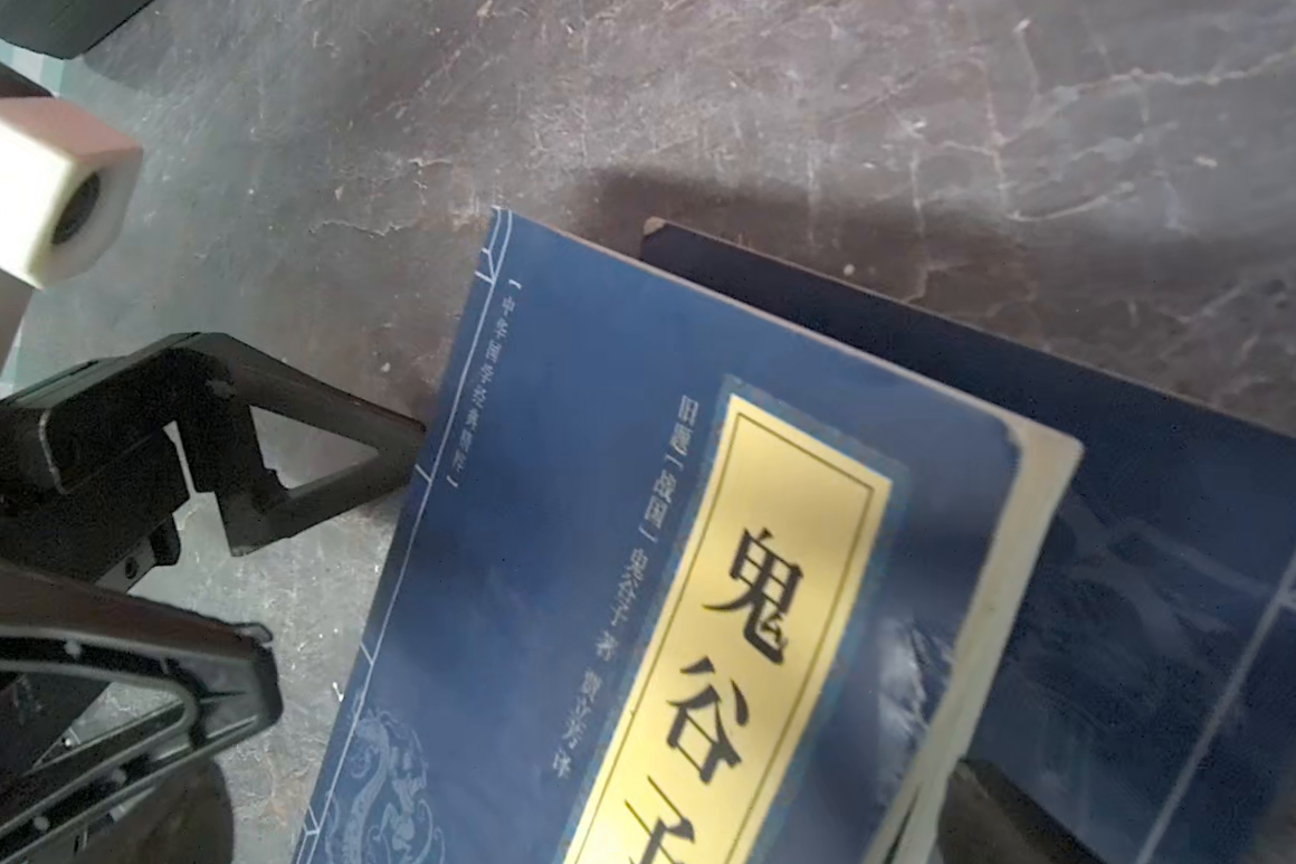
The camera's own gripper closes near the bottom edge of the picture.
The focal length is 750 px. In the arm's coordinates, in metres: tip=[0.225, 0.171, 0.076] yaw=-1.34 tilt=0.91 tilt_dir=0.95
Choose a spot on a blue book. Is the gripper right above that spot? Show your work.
Blue book: at (715, 541)
Spot straight below the gripper: (711, 772)
Gap right in the picture ~ 0.001 m
Gap up in the picture ~ 0.033 m
Picture right, in the arm's axes = (cos(yaw), sin(yaw)) = (cos(-1.34), sin(-1.34)) = (0.229, -0.973)
Picture up, in the arm's axes = (-sin(yaw), cos(yaw)) = (0.973, 0.229)
Move = gap right * picture right + gap up * picture up = 0.001 * (0.229, -0.973) + 0.033 * (0.973, 0.229) = (0.032, 0.007) m
New position = tip + move = (0.225, 0.171) + (0.032, 0.007) = (0.257, 0.178) m
Length of the move = sqrt(0.032**2 + 0.007**2) = 0.033 m
Lined up (within 0.02 m)? 0.033 >= 0.02, so no
